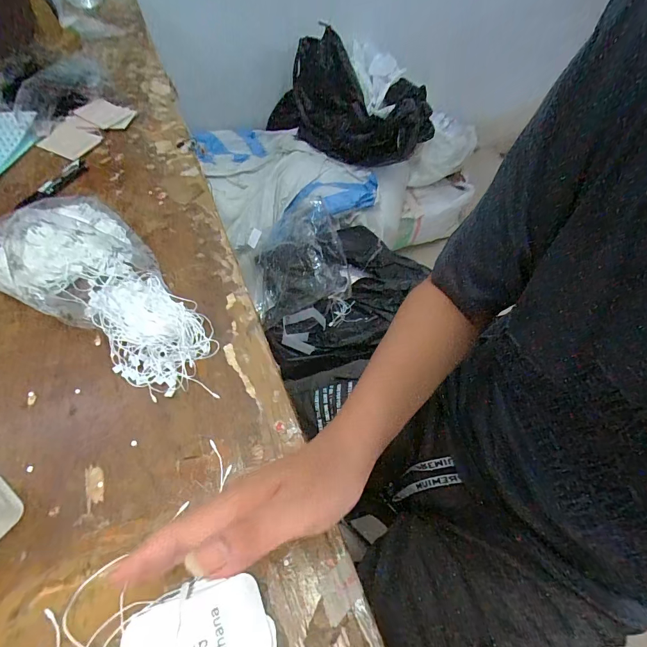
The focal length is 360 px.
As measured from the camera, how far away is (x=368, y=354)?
0.770 metres

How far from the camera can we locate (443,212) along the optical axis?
49.35 inches

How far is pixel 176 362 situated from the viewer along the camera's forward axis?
1.093 feet

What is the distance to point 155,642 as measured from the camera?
223mm

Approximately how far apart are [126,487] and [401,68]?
4.354ft

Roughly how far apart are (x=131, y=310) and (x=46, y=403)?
4.26 inches

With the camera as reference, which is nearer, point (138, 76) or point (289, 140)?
point (138, 76)

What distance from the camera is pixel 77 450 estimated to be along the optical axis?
0.300 metres

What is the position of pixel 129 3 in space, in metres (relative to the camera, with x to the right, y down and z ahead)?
(-0.444, -0.732, 0.833)

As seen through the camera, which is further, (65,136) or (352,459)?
(65,136)

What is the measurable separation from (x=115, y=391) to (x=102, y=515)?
0.101m

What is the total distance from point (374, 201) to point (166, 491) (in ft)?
2.940

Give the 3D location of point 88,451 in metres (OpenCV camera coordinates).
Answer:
(-0.194, 0.105, 0.299)

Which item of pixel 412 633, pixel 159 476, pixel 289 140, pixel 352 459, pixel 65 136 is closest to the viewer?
pixel 352 459

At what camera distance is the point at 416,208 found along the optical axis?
1.219 m

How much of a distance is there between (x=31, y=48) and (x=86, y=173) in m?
0.281

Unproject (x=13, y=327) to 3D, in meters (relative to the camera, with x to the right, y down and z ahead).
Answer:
(-0.309, 0.004, 0.363)

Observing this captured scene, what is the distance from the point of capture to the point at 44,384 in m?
0.333

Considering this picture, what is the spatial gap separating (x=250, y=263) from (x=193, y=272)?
492mm

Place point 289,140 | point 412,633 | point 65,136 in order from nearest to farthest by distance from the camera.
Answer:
1. point 412,633
2. point 65,136
3. point 289,140

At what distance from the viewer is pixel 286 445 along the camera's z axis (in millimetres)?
301

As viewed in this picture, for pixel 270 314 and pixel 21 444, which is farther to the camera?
pixel 270 314

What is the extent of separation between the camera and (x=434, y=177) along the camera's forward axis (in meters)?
1.248
